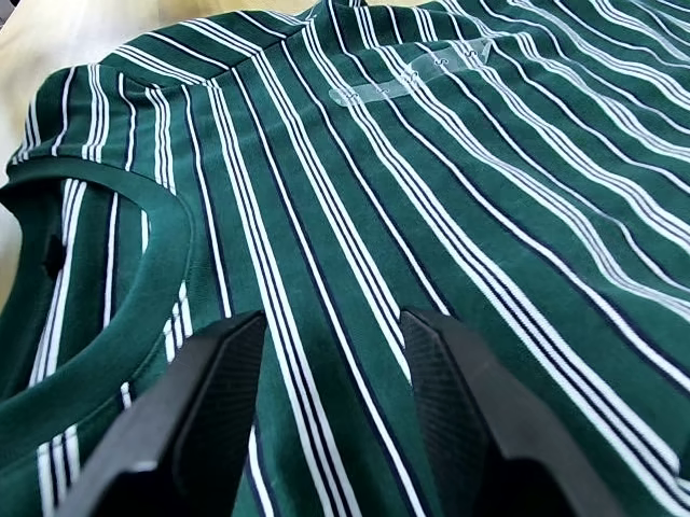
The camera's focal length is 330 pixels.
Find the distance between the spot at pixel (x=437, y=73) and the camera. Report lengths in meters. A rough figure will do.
Roughly 0.22 m from the viewpoint.

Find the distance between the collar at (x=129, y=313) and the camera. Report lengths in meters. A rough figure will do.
Roughly 0.14 m from the viewpoint.

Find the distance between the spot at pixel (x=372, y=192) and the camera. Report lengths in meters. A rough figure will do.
Roughly 0.17 m from the viewpoint.

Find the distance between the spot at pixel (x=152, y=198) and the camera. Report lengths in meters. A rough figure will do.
Roughly 0.17 m from the viewpoint.

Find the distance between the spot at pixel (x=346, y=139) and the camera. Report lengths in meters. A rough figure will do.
Roughly 0.19 m from the viewpoint.

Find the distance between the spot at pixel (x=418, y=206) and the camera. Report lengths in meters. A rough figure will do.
Roughly 0.16 m from the viewpoint.

